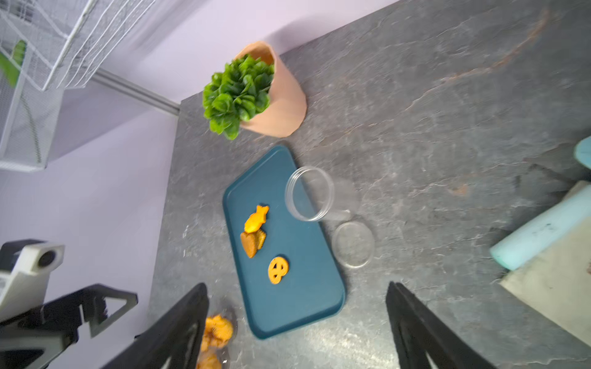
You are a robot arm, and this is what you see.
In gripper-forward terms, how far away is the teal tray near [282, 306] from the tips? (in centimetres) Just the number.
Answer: 17.9
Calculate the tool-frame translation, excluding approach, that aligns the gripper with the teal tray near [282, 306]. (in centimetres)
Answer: left 3.0, down 27.6
